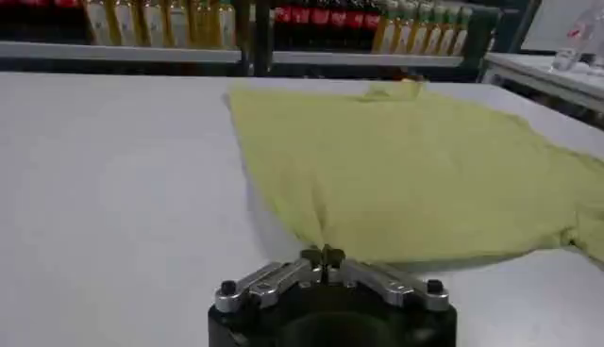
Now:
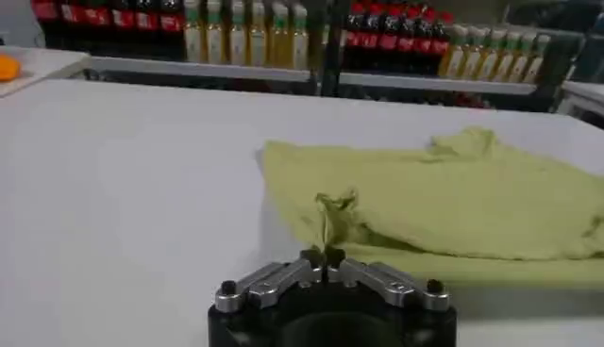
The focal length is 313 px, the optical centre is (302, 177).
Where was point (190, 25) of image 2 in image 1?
[91, 1]
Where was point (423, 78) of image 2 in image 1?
[358, 54]
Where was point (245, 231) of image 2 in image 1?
[147, 248]
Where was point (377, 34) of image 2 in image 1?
[308, 8]
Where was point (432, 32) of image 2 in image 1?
[364, 6]
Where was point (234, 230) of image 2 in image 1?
[132, 249]
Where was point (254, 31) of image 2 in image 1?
[172, 7]
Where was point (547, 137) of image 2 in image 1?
[476, 107]
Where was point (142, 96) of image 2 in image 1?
[21, 86]
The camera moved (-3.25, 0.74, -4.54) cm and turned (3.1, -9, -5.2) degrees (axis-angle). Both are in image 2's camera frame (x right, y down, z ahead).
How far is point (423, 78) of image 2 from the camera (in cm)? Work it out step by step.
Match in image 1: (358, 54)
Lens distortion: small
Without the rotation = (358, 54) rotated by (-3.1, 9, 5.2) degrees = (420, 76)
Shift in x = 420 - 423 = -3 px, too small to triangulate
Estimated depth ≈ 121.4 cm
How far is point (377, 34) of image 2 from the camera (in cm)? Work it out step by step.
Match in image 1: (308, 8)
Lens distortion: small
Without the rotation = (308, 8) rotated by (-3.1, 9, 5.2) degrees = (371, 30)
Shift in x = 371 - 377 = -6 px, too small to triangulate
Estimated depth ≈ 114.0 cm
